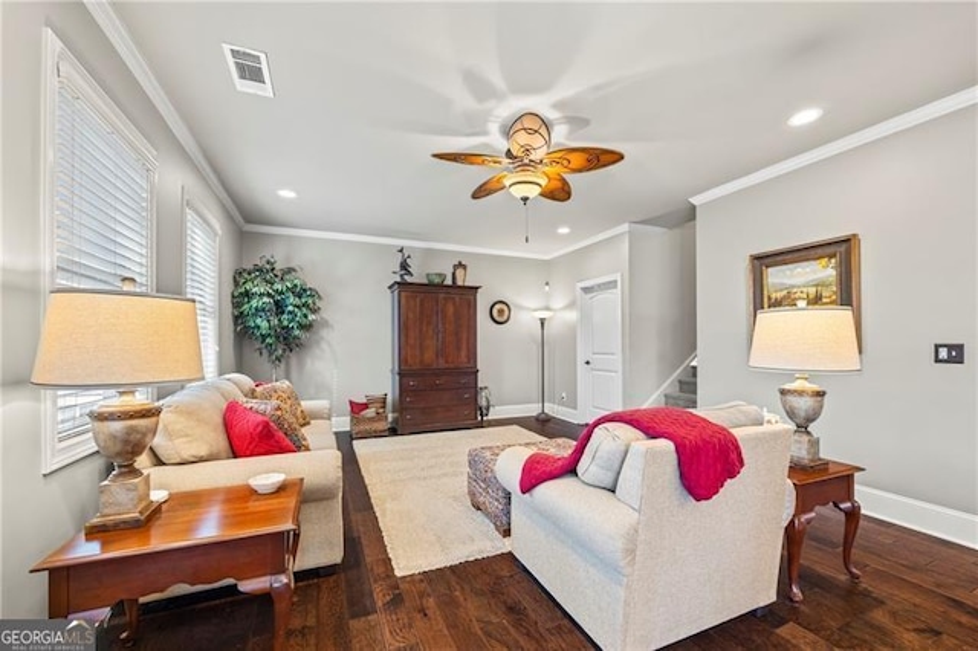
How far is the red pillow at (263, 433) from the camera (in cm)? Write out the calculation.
Edges: (230, 447), (295, 447)
Actual size ≈ 32.9 cm
Apparent size = 295 - 230 = 65 px
Focal length ≈ 410 px
Depth = focal length × actual size / apparent size = 410 × 32.9 / 65 = 207.5 cm
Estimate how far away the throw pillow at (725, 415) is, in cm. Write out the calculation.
Edges: (702, 416), (761, 409)
Actual size ≈ 27.2 cm
Apparent size = √((761 - 702)² + (416 - 409)²) = 59 px
Depth = focal length × actual size / apparent size = 410 × 27.2 / 59 = 189.0 cm
